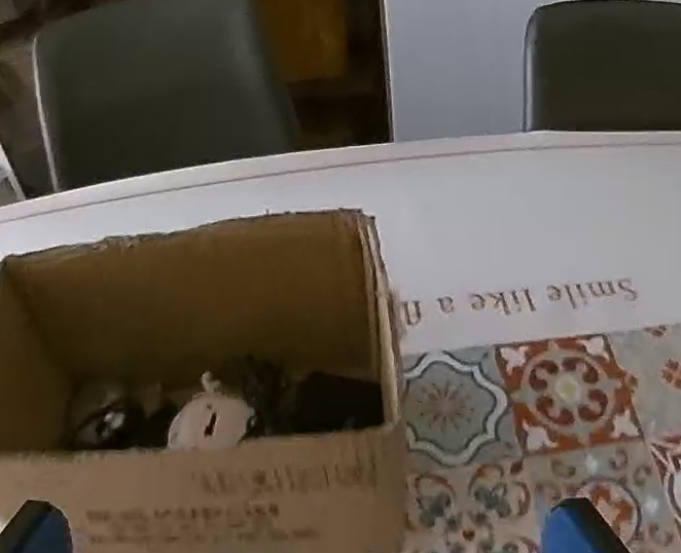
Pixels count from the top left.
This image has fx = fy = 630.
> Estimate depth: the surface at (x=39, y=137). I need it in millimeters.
1301
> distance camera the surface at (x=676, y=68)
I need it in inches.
26.4
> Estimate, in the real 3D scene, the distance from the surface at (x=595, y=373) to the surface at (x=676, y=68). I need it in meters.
0.455
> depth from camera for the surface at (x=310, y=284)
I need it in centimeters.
39.4
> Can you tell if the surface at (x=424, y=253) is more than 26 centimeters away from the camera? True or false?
True.
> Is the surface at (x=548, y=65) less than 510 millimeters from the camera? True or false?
False.
